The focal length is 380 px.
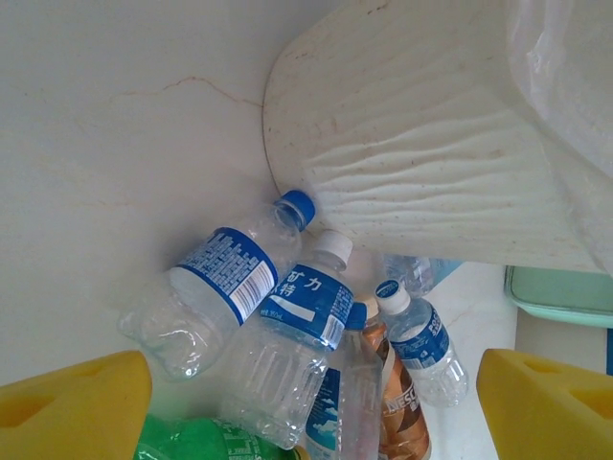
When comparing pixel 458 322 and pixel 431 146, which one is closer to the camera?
pixel 431 146

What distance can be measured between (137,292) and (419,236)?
0.625 ft

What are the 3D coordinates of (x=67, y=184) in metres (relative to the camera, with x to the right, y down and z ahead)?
(-0.139, -0.026, 0.217)

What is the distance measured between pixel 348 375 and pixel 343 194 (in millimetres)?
151

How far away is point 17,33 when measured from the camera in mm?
204

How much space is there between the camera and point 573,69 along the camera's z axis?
0.461 ft

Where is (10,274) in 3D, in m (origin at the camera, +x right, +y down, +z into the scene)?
(-0.157, 0.024, 0.197)

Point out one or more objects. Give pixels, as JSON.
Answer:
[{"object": "clear bottles", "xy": [225, 278]}]

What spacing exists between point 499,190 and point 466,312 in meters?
0.42

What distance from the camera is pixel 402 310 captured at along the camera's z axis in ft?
1.22

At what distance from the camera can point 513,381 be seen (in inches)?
3.06

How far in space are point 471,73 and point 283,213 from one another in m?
0.15

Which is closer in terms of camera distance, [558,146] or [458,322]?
[558,146]

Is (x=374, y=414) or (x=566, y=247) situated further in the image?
(x=374, y=414)

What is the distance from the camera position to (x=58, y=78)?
21.6cm

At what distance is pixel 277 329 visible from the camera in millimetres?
271

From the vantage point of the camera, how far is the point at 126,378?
0.08 metres

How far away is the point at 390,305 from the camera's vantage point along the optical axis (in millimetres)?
367
